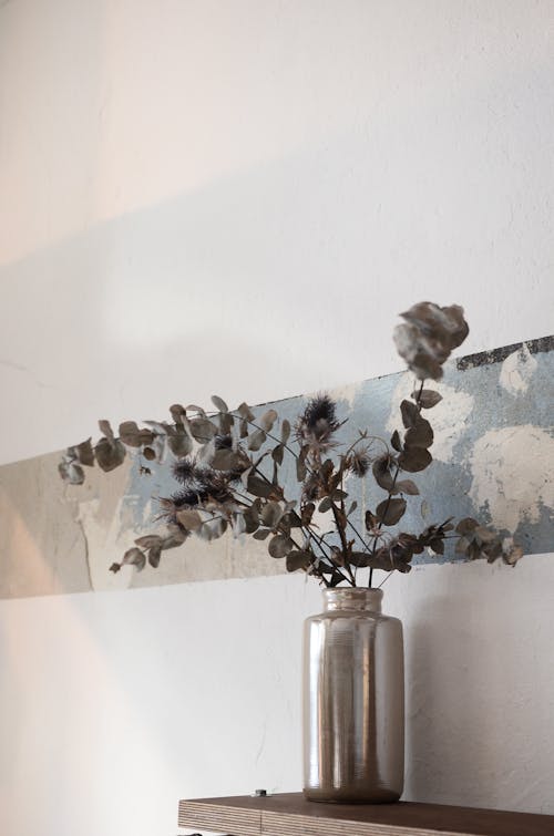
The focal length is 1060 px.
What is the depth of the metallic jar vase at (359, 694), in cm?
123.3
